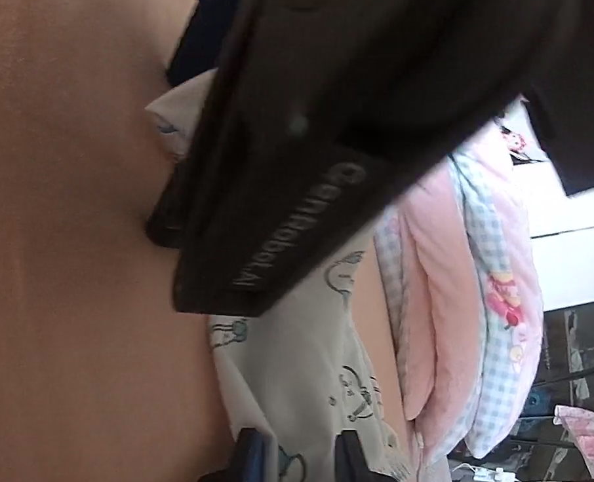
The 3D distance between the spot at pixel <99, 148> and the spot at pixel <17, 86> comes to 37 mm.
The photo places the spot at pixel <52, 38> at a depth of 103 mm.
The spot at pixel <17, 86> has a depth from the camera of 87 mm.
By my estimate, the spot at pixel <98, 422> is 85 mm from the camera.
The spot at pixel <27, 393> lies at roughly 69 mm from the camera.
